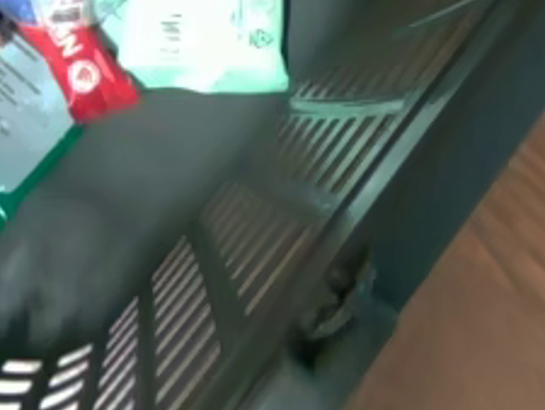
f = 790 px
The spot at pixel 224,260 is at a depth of 27.1 cm.
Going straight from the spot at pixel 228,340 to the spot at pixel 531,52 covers 9.7 cm.
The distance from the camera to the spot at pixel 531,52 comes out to 16.1 cm.
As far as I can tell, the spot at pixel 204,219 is 37.0 cm from the camera.
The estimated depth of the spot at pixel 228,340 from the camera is 19.6 cm.
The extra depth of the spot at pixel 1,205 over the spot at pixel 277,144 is 5.4 cm.
